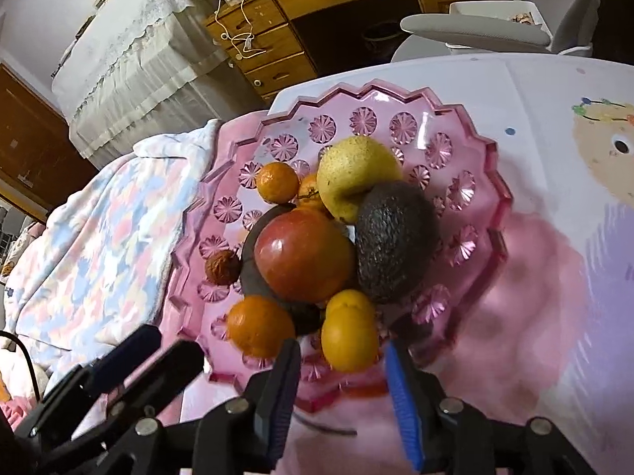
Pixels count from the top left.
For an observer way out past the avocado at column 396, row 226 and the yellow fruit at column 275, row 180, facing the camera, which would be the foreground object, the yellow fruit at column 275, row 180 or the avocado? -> the yellow fruit
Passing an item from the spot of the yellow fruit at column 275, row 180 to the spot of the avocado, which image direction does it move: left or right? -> right
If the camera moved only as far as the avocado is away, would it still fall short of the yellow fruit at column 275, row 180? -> yes
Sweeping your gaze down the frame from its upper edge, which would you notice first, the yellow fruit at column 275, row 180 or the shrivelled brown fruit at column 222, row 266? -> the yellow fruit
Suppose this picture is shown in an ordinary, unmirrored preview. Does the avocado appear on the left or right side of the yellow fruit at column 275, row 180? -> right
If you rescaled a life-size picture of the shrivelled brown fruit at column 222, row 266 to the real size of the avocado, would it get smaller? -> no
